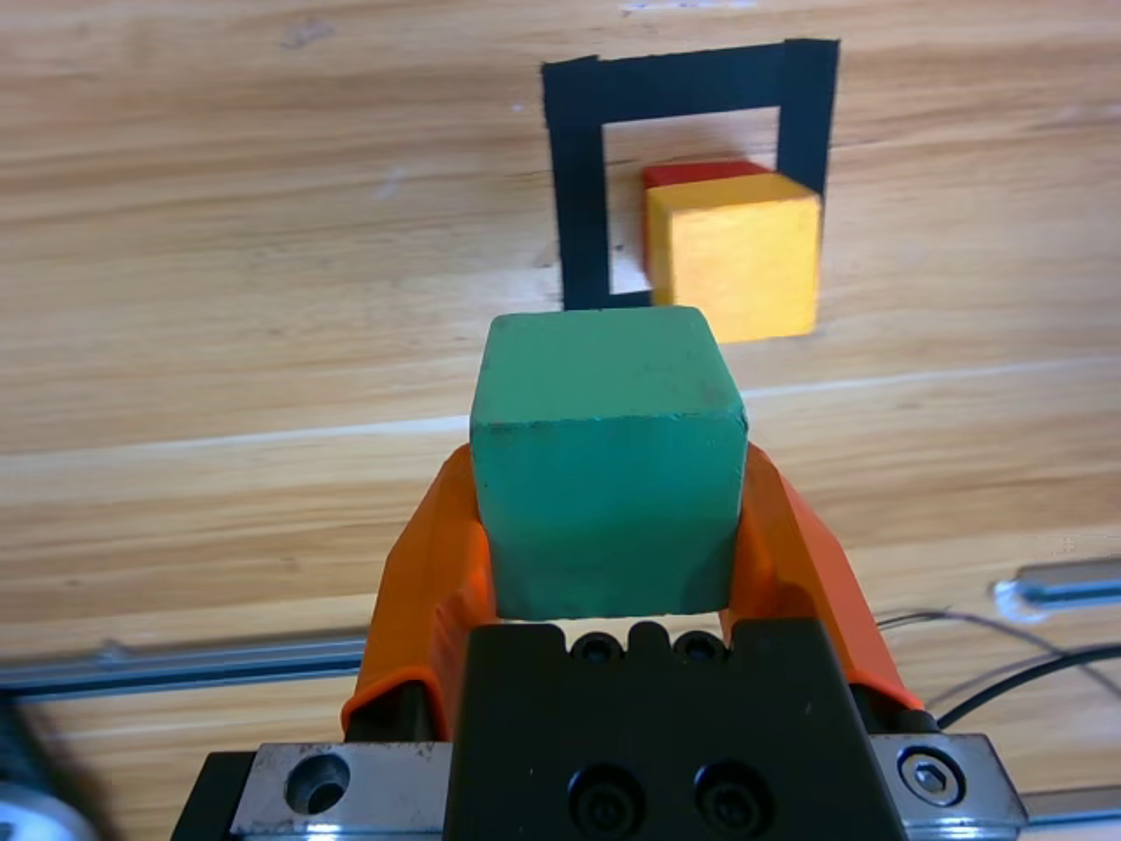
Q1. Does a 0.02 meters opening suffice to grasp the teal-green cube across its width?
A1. No.

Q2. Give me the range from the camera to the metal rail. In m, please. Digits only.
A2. 0.333

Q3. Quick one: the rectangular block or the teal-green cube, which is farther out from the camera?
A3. rectangular block

